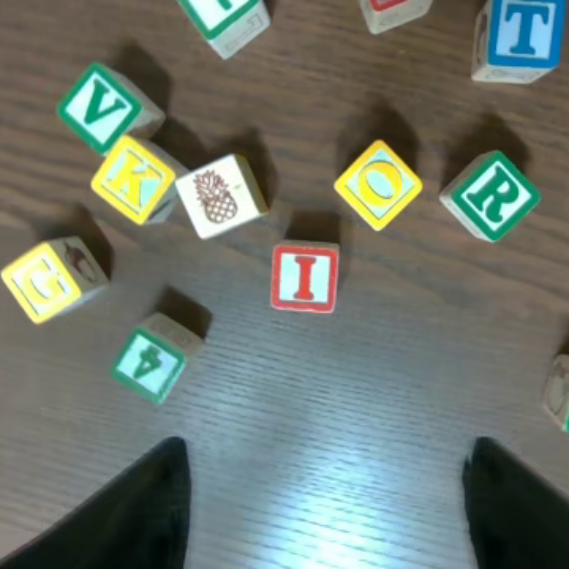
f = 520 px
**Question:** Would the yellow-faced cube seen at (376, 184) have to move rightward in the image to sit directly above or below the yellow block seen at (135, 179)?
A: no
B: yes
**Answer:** A

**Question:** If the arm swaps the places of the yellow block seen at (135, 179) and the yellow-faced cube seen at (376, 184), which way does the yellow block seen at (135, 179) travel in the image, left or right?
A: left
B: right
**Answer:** B

